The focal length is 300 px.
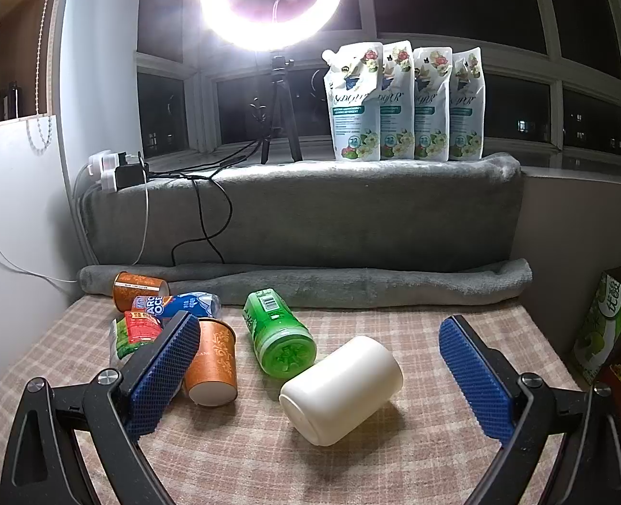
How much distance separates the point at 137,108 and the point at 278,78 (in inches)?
20.76

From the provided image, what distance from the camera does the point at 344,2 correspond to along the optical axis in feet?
2.716

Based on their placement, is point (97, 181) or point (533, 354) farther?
point (97, 181)

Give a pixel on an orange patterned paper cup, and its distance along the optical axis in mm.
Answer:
(213,364), 277 mm

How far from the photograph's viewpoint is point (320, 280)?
0.436m

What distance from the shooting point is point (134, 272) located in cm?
47.4

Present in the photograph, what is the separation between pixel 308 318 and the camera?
0.424m

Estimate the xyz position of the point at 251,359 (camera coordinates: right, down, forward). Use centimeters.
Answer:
(-7.5, 13.6, 35.4)

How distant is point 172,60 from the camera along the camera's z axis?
871mm

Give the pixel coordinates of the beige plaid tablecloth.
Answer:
[268,472]

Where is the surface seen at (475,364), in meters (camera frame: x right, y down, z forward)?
(0.052, 0.037, 0.079)

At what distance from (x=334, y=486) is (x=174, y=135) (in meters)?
1.210

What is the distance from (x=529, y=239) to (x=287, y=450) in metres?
0.475

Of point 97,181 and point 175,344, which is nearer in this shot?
point 175,344

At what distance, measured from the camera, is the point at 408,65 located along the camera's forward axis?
42.6 cm

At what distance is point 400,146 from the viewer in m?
0.499

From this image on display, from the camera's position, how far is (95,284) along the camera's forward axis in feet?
1.582

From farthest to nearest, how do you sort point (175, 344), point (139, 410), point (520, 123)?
1. point (520, 123)
2. point (175, 344)
3. point (139, 410)

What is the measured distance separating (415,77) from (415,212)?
0.261 m
